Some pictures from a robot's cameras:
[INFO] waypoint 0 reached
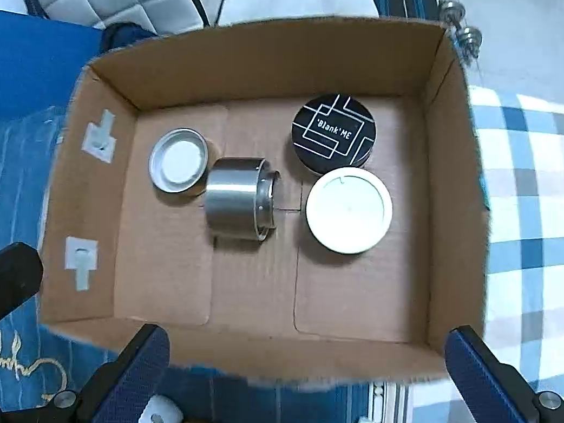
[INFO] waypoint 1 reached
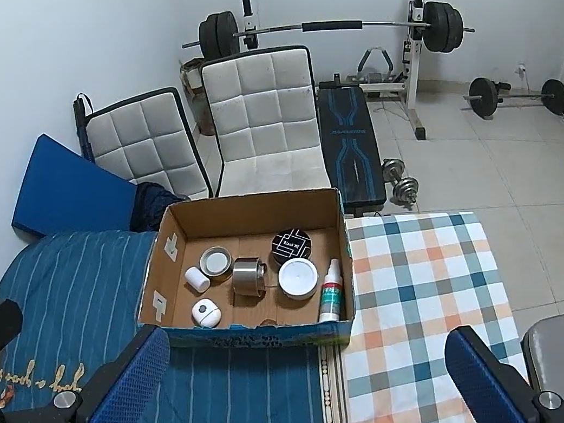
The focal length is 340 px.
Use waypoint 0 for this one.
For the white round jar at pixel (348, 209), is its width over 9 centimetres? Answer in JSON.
{"answer": false}

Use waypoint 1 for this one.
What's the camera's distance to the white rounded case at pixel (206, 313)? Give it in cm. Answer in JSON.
{"answer_cm": 54.4}

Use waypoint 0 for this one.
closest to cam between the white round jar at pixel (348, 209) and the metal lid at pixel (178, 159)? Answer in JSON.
{"answer": "white round jar"}

